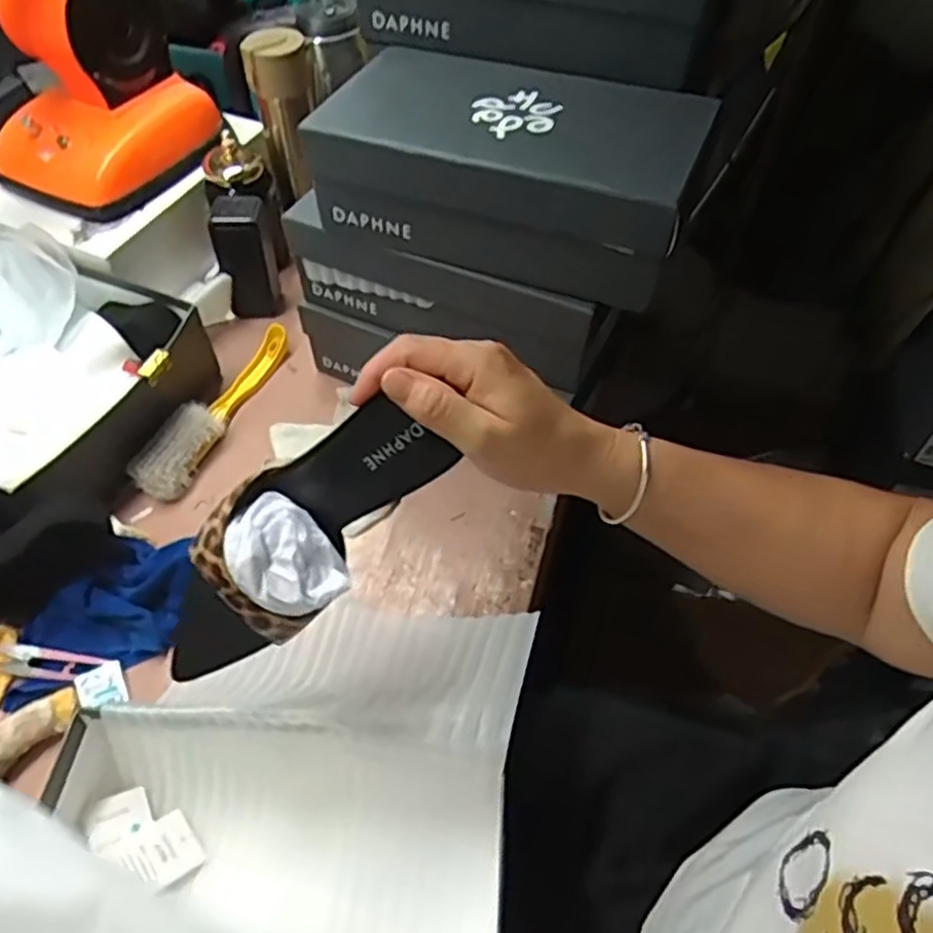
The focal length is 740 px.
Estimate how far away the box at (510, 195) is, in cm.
60.7
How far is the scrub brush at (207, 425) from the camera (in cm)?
77.1
